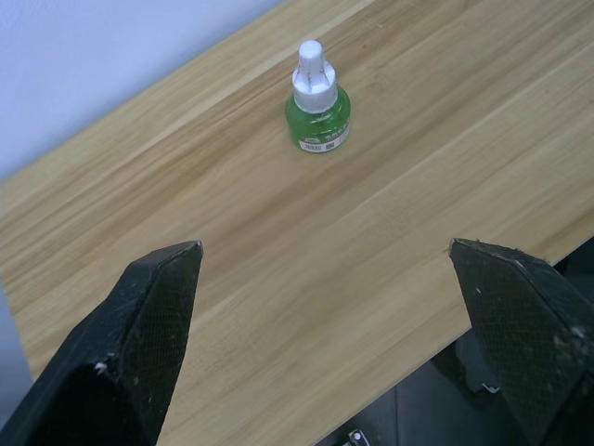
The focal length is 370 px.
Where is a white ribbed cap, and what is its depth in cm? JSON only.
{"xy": [314, 76], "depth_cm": 20.3}
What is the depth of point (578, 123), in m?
0.237
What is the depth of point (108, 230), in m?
0.283
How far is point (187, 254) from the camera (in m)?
0.091
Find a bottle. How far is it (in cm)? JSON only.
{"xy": [318, 106], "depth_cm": 21.7}
